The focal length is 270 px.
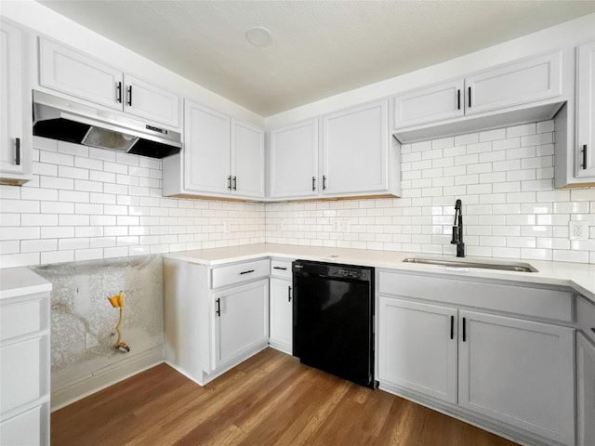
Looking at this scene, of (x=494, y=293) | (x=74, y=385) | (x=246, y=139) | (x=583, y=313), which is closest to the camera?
(x=583, y=313)

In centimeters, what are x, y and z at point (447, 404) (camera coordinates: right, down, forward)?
(95, 115, 169)

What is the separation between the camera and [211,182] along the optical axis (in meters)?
2.37

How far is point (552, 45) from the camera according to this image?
1818 millimetres

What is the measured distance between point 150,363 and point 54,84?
6.92 feet

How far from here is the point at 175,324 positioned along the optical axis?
2.27 meters

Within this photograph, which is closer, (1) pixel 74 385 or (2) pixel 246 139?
(1) pixel 74 385

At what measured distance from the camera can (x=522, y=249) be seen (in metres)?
1.92

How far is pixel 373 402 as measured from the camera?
71.4 inches

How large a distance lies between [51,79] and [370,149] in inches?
84.3

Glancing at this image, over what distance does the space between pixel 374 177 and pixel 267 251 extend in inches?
45.8

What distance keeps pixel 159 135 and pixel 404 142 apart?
6.57 feet

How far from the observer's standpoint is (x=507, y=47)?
196 cm

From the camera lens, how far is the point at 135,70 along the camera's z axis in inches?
82.7

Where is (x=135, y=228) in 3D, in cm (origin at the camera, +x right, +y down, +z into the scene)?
(-130, 4, 215)

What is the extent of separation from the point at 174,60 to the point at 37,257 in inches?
68.7

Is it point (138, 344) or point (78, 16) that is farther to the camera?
point (138, 344)

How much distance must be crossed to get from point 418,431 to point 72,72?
2929 millimetres

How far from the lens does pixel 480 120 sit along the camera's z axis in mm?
1873

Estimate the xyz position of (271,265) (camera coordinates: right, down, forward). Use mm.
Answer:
(-240, 397, 2514)

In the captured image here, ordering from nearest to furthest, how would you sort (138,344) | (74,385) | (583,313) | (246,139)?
1. (583,313)
2. (74,385)
3. (138,344)
4. (246,139)

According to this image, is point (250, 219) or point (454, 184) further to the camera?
point (250, 219)

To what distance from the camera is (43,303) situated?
125 cm
